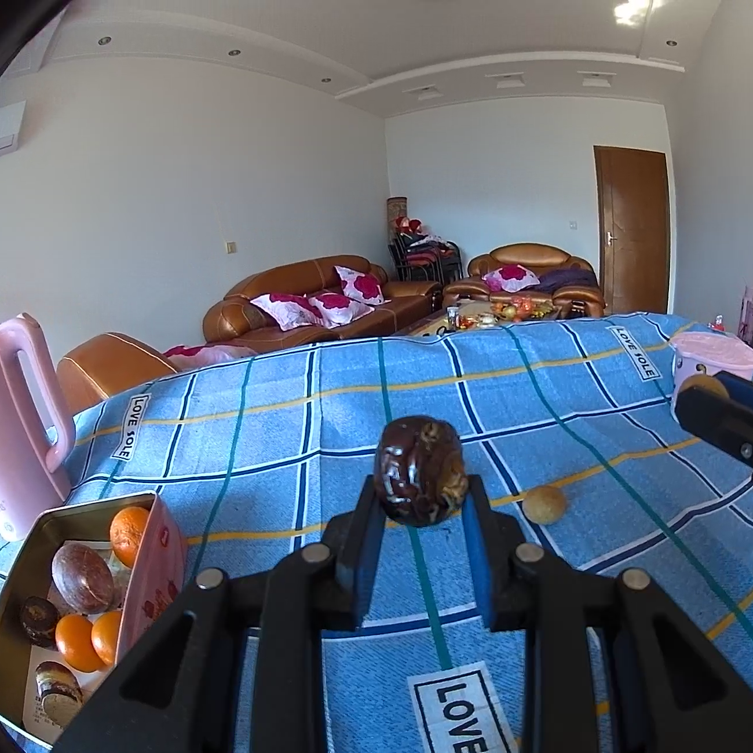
Quick one: in the image, is the dark brown wrinkled fruit seen at [421, 482] right of the blue checked cloth seen at [260, 448] or left of it? Answer in JSON.
Answer: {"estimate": "right"}
Is the dark brown wrinkled fruit seen at [421, 482] too wide for a 53 millimeters grip? Answer in JSON.
Answer: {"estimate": false}
Does sliding the dark brown wrinkled fruit seen at [421, 482] across to the blue checked cloth seen at [260, 448] bring it closer to the camera or take it farther from the camera? Answer in JSON.
Answer: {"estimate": "farther"}
